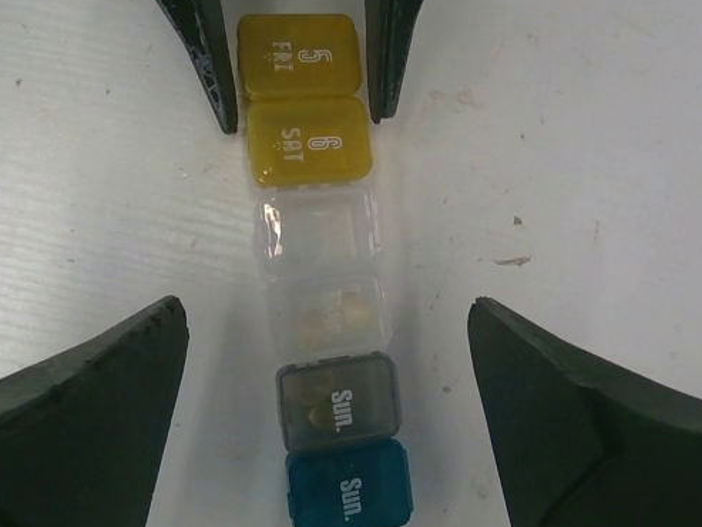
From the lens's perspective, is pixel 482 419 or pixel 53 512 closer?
pixel 53 512

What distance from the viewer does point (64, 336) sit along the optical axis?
182 millimetres

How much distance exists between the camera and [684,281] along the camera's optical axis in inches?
9.51

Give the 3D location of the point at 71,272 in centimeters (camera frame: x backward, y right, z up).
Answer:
(-18.4, -9.4, -0.3)

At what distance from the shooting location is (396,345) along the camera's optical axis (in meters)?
0.21

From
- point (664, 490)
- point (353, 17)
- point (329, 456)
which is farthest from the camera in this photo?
point (353, 17)

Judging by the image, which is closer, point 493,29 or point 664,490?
point 664,490

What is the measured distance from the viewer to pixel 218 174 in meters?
0.20

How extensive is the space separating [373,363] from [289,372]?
0.091 ft

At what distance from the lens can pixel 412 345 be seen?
211mm

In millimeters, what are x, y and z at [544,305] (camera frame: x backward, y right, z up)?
(-225, 77, -17)

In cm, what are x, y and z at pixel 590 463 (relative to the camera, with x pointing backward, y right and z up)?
(-8.4, 3.6, -3.0)

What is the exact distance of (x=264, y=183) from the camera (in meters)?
0.18

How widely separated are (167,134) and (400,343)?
0.11m

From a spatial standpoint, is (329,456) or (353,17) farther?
(353,17)

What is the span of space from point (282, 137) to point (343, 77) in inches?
1.21

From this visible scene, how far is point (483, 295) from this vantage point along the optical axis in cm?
21.9

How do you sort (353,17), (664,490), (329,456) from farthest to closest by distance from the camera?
(353,17) > (329,456) > (664,490)

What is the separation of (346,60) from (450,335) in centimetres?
10.8

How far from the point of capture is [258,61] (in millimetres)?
179

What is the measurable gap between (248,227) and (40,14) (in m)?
0.10

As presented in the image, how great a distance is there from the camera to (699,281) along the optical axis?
0.798 feet

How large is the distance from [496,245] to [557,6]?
0.357 feet
